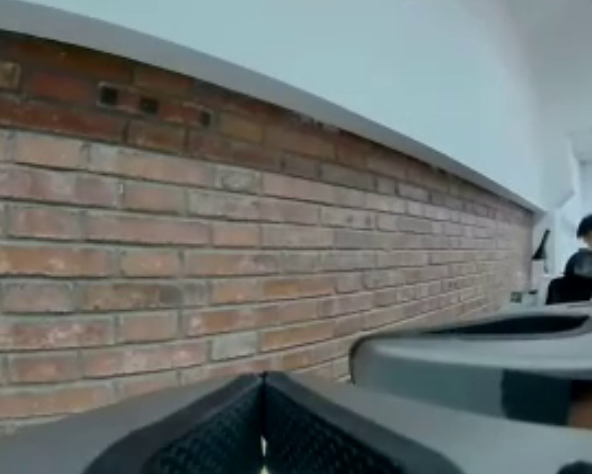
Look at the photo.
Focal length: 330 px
Operator: For this image, is point column 542, row 71 less than 1 m away from the camera?
Robot: nope
Operator: Distance from point column 542, row 71 to point column 104, row 97? (Unit: m)
Robot: 3.767 m
Operator: Say which is more distant from the camera: point column 507, row 299 or point column 419, row 319.
Robot: point column 507, row 299
Operator: What's the depth of point column 253, row 1 in this frame? (Unit: m)
Robot: 0.526 m
Operator: From this vantage point, how far off is point column 180, row 132? (Unit: m)
Robot: 0.581 m
Operator: Is it the case that point column 457, row 249 is closer to the camera than point column 104, row 97?
Robot: nope
